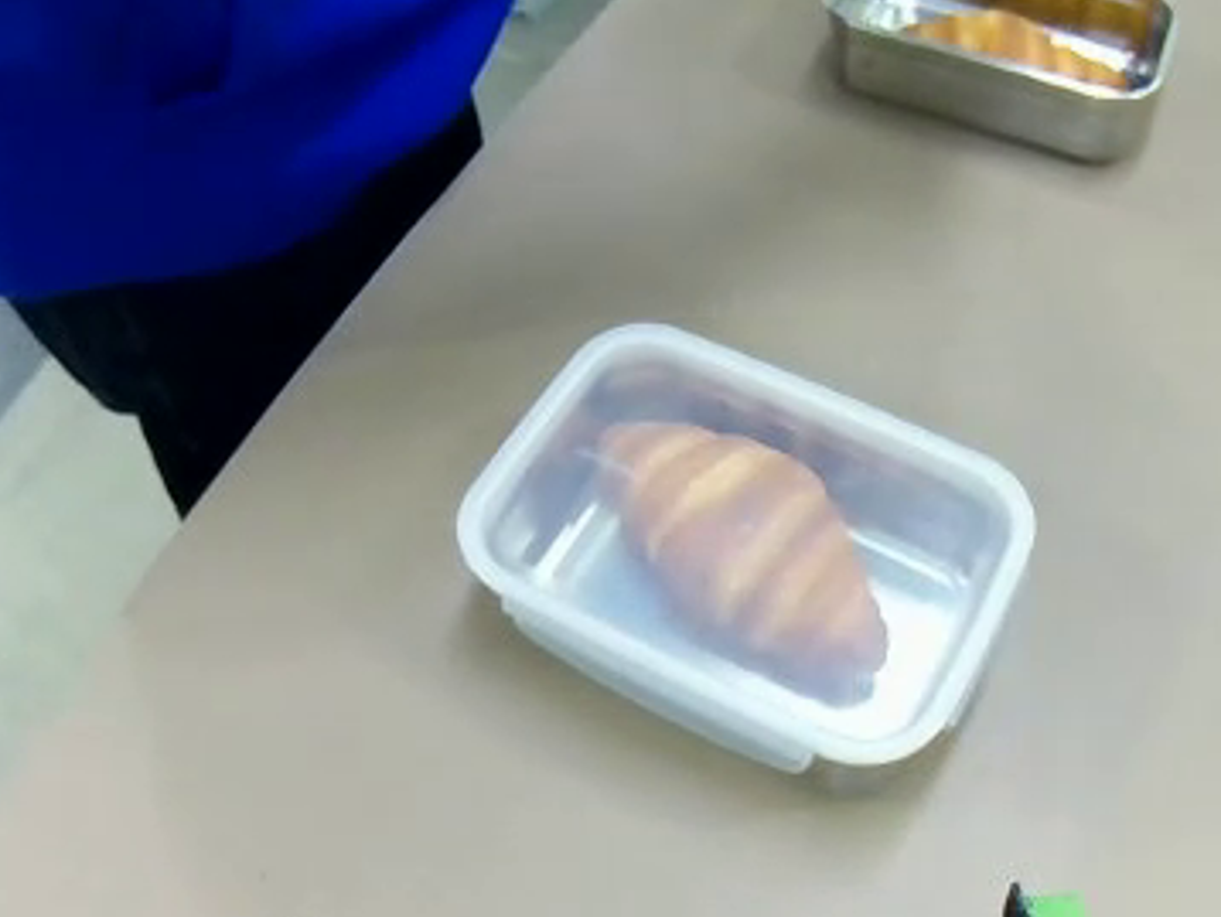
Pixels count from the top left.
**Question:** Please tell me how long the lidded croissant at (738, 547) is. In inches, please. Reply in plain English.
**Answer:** Taking its longest dimension, the lidded croissant at (738, 547) measures about 5.3 inches.

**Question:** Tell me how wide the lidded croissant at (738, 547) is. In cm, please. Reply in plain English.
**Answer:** Edge to edge, the lidded croissant at (738, 547) spans 7.3 centimetres.

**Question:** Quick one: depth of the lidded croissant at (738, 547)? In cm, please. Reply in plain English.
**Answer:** Measured from the camera, the lidded croissant at (738, 547) is 45.9 centimetres away.

